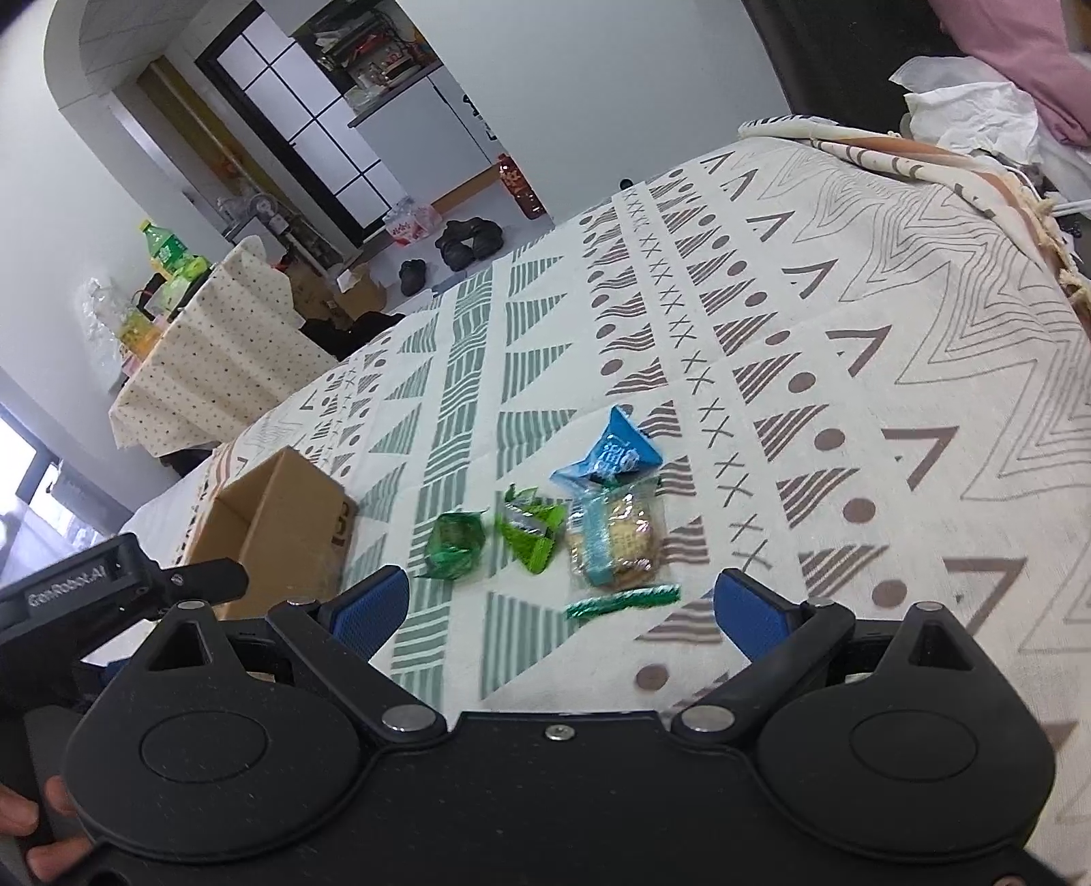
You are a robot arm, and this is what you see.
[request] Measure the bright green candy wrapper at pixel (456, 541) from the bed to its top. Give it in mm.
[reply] 34
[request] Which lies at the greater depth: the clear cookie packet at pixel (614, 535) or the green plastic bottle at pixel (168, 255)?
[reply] green plastic bottle
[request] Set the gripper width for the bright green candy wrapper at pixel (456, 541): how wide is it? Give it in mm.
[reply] 36
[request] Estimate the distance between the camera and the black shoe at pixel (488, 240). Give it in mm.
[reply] 1821
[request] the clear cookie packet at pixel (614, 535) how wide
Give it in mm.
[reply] 51
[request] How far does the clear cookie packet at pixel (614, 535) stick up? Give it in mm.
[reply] 26
